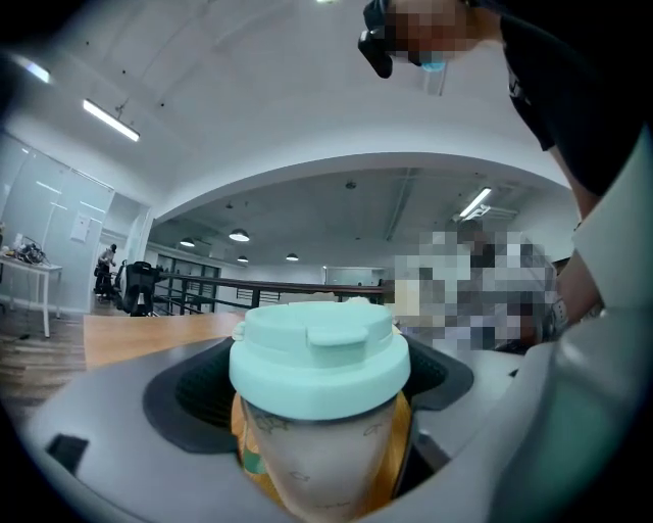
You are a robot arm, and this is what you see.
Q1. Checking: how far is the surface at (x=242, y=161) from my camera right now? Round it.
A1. Around 65 inches

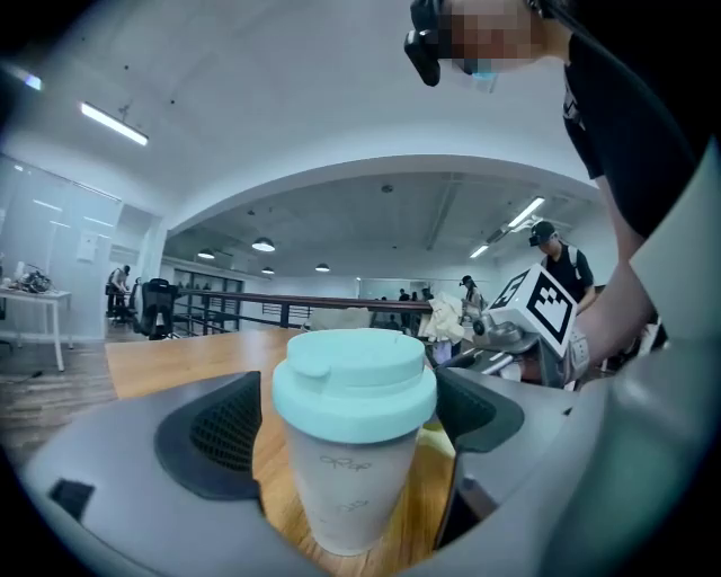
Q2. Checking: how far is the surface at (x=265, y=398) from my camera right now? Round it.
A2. Around 11 inches

